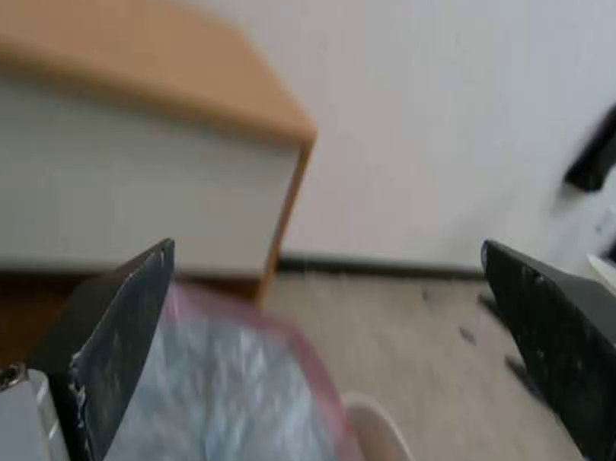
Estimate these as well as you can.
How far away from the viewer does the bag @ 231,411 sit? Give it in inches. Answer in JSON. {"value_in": 13.0}
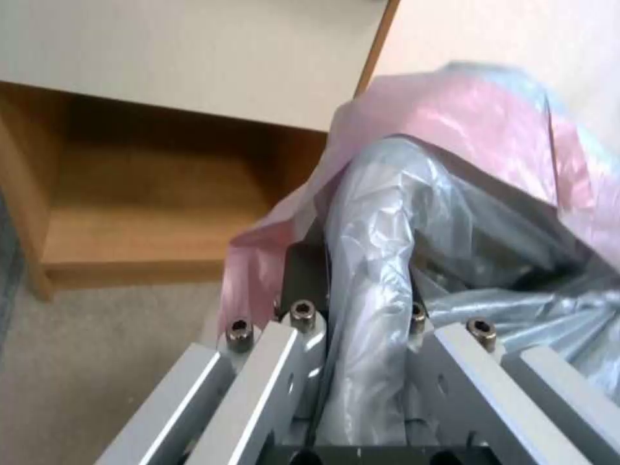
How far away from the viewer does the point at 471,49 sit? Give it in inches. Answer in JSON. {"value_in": 33.3}
